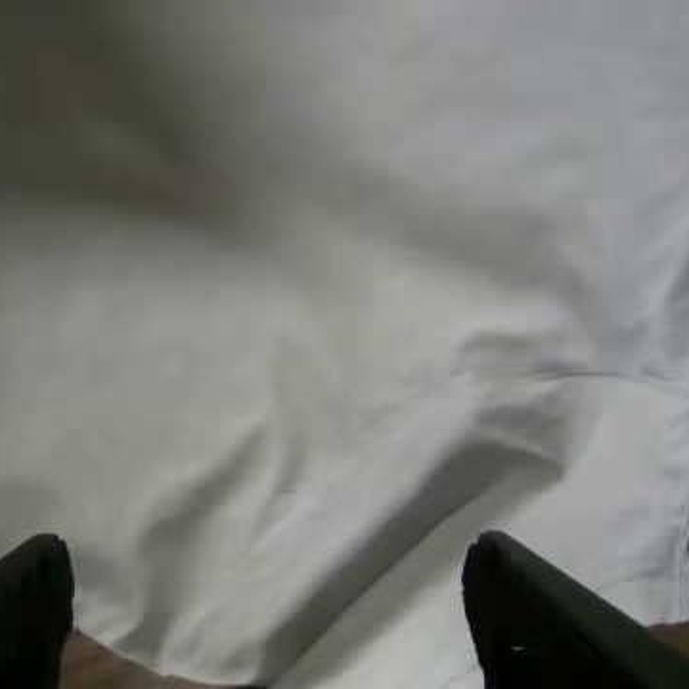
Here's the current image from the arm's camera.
Query: Can you confirm the white cloth at 322,288 lies to the right of the end effector? (yes/no)
Result: yes
Query: Up or down, going by the wrist camera, to point the end effector at the white cloth at 322,288?
Result: up
Query: How far must I push the gripper forward so the fingertips line up with the white cloth at 322,288? Roughly is fine.
Result: ~9 cm
